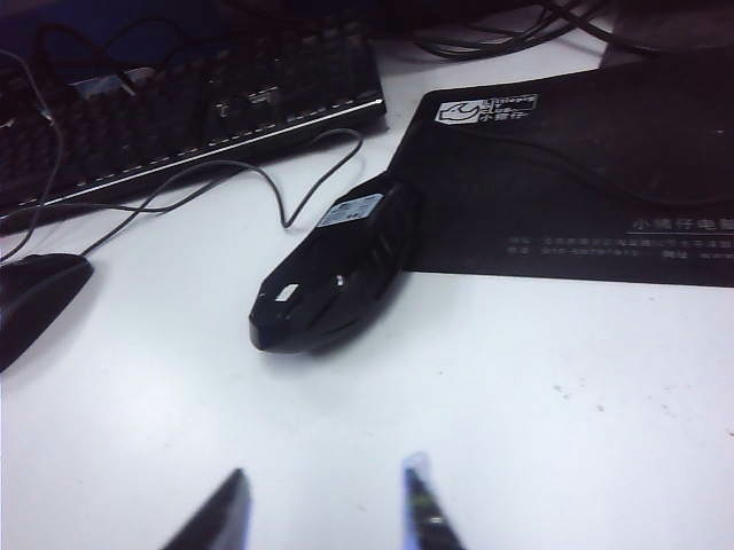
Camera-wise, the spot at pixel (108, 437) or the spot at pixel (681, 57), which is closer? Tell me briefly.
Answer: The spot at pixel (108, 437), it seems.
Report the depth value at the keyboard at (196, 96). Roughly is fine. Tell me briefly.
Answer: I'd say 45 cm.
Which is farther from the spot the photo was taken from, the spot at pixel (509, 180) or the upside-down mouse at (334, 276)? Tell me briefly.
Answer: It's the spot at pixel (509, 180).
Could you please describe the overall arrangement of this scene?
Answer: The scene shows a white work surface with a black keyboard at the upper left and a black printed mat at the upper right. A black mouse-like object with pale labels rests near the centre, touching or close to the mat, while another dark rounded object is partly visible at the left edge. Thin cables run across the upper part of the surface, and blurred gripper fingertips appear at the bottom.
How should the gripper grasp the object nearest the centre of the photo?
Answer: The gripper should close gently across the object's narrower width near its middle, keeping the fingers clear of nearby cables.
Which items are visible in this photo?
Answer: A black keyboard, a black mouse-like object bearing labels, another dark mouse-like object at the left edge, a black mat with printed text, and several dark cables are visible on a white surface.
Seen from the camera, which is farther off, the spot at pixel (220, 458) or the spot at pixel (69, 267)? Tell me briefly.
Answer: The spot at pixel (69, 267), it's more distant.
